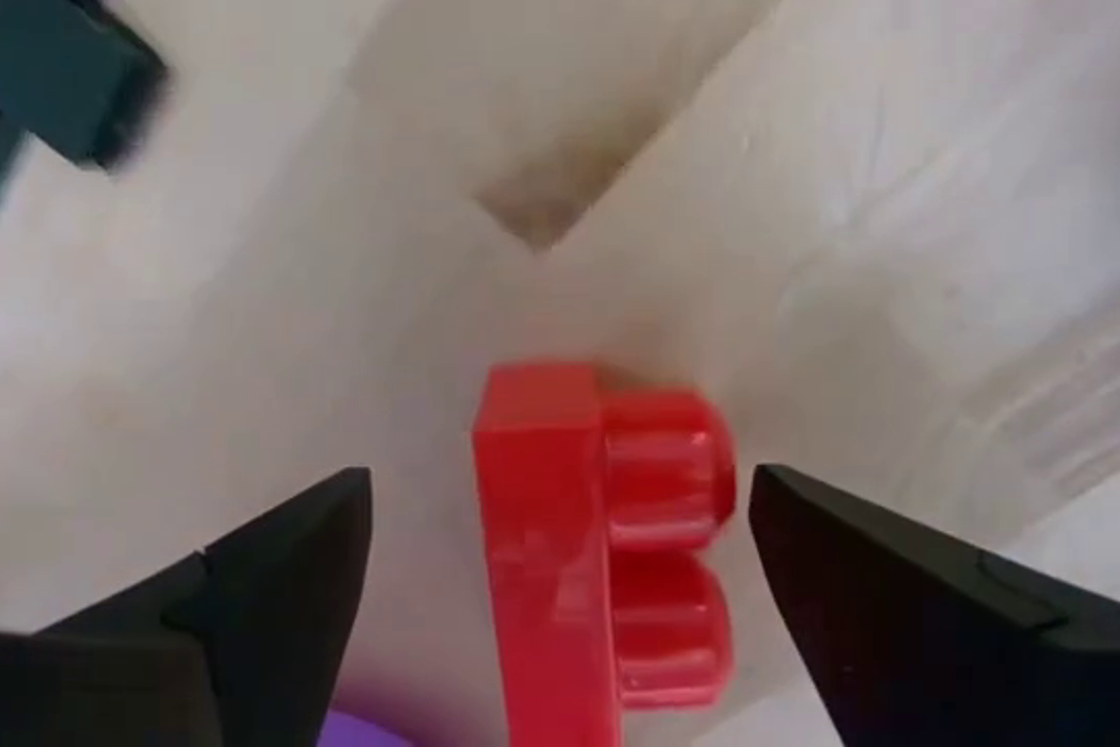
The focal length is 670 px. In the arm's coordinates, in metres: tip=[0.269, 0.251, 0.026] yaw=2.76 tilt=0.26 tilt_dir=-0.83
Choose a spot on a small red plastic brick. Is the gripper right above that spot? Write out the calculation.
Small red plastic brick: at (592, 546)
Where the gripper would land: (558, 491)
Offset right in the image ≈ 0.006 m
Offset up in the image ≈ -0.004 m
Image right, in the arm's axes = (cos(yaw), sin(yaw)) = (cos(2.76), sin(2.76)) = (-0.928, 0.372)
Image up, in the arm's axes = (-sin(yaw), cos(yaw)) = (-0.372, -0.928)
Move = offset right × image right + offset up × image up = 0.006 × (-0.928, 0.372) + (-0.004) × (-0.372, -0.928) = (-0.004, 0.006) m
Goal = tip + move = (0.269, 0.251) + (-0.004, 0.006) = (0.265, 0.257) m
Length of the move = √((-0.004)² + 0.006²) = 0.007 m
Lined up (within 0.02 m)? 0.007 < 0.02, so yes
